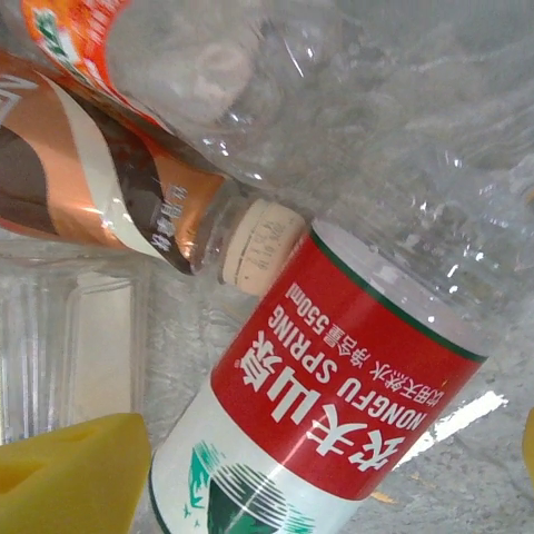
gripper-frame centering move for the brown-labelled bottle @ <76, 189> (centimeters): left 7.7, up 3.8
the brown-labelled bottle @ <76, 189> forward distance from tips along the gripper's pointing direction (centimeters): 5.7
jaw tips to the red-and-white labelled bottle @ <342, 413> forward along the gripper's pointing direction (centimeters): 0.9
